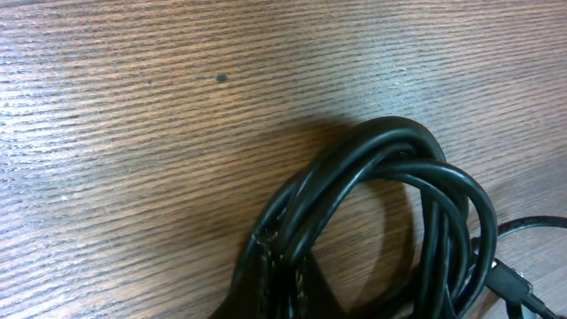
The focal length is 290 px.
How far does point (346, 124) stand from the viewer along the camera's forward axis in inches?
4.56

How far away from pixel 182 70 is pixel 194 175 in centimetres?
3.5

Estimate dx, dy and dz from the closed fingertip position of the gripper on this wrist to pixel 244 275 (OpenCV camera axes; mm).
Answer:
(-9, -5, -23)

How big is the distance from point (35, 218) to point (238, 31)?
3.36 inches

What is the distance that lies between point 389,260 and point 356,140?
2.99 inches

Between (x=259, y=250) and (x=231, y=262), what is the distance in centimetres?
1.8

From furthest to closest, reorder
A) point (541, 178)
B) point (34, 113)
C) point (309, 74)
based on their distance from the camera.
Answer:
1. point (541, 178)
2. point (309, 74)
3. point (34, 113)

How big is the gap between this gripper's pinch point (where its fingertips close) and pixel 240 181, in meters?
0.03

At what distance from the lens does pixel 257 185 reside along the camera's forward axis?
0.353 feet

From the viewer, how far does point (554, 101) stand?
0.521 feet

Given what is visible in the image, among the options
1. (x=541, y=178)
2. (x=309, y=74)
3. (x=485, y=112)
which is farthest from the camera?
(x=541, y=178)

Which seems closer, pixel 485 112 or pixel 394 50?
pixel 394 50

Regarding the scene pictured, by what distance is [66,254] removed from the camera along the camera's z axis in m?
0.09

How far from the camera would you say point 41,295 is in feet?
0.29

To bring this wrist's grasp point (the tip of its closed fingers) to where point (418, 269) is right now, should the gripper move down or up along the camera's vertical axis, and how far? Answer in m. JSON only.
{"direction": "down", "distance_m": 0.021}

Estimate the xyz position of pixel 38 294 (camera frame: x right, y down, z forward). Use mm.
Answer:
(-77, 42, 89)

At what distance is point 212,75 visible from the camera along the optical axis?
0.311 ft

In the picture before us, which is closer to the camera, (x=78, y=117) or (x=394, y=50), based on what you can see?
(x=78, y=117)

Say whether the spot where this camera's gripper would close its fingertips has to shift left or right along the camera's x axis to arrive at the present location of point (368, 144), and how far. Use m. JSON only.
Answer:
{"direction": "right", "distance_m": 0.028}

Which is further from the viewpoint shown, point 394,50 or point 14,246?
point 394,50

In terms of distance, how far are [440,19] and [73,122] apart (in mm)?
144

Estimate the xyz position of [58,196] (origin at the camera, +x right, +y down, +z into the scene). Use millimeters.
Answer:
(-69, 11, 86)

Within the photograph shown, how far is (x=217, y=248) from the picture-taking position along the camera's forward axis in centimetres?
10.7

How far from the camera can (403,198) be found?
0.13 metres

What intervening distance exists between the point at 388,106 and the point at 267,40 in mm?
58

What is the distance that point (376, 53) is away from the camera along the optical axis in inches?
4.51

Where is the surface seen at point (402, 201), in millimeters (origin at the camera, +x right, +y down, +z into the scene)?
(55, 19, 134)
